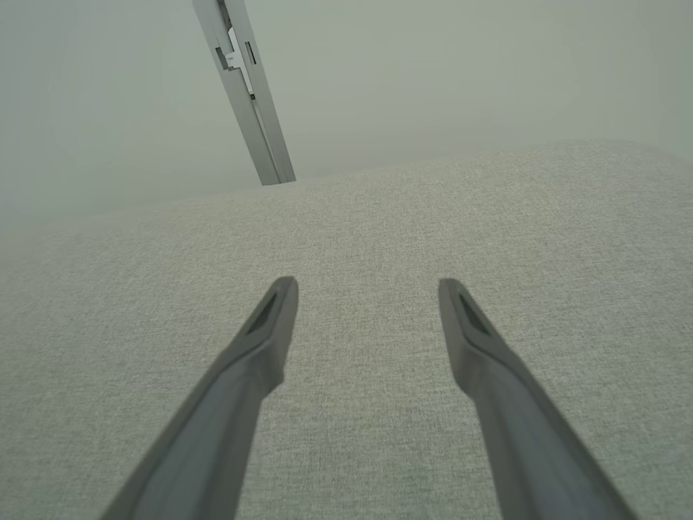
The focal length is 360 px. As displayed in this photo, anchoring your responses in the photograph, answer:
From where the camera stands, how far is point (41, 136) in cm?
69.7

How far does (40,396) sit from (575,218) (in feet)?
1.311

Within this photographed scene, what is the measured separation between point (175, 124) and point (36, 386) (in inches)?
22.47

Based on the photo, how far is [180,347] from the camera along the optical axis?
23.9 centimetres

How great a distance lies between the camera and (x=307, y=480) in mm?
164

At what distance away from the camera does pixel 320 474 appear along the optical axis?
165mm

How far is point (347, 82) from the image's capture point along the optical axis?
62.6 centimetres

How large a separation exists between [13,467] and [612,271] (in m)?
0.378

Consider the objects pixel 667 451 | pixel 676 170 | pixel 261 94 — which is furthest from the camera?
pixel 261 94

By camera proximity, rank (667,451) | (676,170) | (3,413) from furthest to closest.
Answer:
(676,170)
(3,413)
(667,451)

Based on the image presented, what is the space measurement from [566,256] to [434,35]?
1.630 ft

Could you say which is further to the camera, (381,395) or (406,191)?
(406,191)

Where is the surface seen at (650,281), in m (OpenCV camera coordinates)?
(0.190, 0.013, 0.214)

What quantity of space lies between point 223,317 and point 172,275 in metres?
0.083

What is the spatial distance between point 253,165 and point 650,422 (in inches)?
28.05

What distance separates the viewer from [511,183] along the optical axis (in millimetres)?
333

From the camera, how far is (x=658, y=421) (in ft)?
0.503

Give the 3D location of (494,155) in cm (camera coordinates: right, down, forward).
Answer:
(16.9, -11.9, 40.2)

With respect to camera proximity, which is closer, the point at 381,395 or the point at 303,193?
the point at 381,395

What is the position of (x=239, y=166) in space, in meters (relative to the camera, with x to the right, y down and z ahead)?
(-0.216, -0.190, 0.729)

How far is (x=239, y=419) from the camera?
0.070m

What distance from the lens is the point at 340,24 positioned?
0.571m

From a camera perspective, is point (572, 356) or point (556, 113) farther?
point (556, 113)
